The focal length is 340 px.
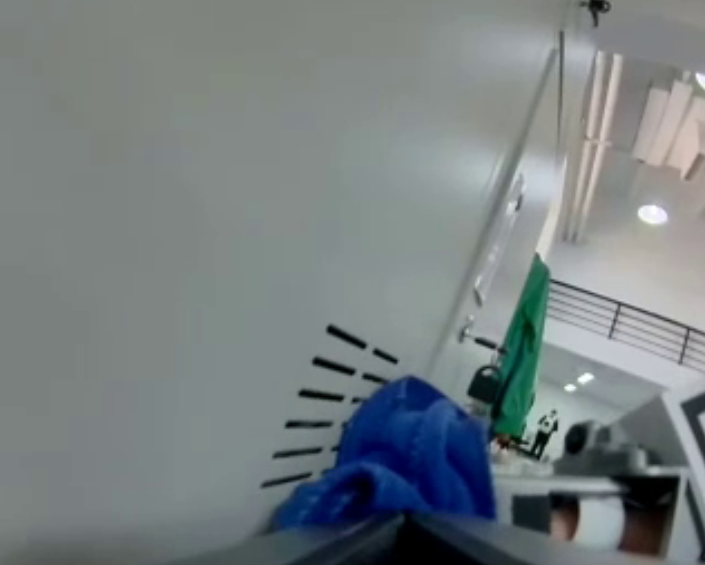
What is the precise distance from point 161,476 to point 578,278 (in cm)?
691.1

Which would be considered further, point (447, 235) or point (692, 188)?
point (692, 188)

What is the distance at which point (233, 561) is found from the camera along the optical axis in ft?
0.197

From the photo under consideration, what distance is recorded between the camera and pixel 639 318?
475.6 centimetres

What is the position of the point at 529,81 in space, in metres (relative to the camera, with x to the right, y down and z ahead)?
(0.125, -0.154, 0.217)

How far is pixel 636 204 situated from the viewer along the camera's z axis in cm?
461.3

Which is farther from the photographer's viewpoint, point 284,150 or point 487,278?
point 487,278

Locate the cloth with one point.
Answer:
[400,454]

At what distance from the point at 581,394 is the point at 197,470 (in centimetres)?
758.7

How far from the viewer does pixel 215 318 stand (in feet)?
0.233

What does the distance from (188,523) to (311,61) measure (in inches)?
4.63

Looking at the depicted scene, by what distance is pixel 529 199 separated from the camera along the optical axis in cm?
30.9

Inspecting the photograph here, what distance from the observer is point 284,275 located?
8.5 cm

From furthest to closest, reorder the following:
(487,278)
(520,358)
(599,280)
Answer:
(599,280) > (520,358) > (487,278)

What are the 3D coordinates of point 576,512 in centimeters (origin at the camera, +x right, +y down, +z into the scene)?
(8.7, 8.8, 9.4)

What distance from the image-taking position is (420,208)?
5.30 inches

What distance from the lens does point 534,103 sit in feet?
0.787

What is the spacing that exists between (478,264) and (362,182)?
0.144 meters
